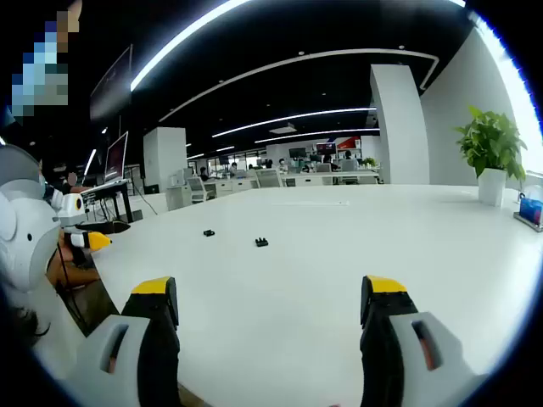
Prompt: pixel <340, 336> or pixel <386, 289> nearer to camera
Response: pixel <386, 289>

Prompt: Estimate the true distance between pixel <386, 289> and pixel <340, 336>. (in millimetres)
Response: 67

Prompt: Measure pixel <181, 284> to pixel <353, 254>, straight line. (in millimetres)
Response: 245

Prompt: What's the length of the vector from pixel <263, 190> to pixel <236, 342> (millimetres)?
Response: 1119

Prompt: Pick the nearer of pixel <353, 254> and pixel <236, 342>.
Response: pixel <236, 342>

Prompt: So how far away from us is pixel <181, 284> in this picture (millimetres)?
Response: 199

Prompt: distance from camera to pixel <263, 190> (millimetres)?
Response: 1212

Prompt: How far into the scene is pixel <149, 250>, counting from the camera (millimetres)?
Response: 312

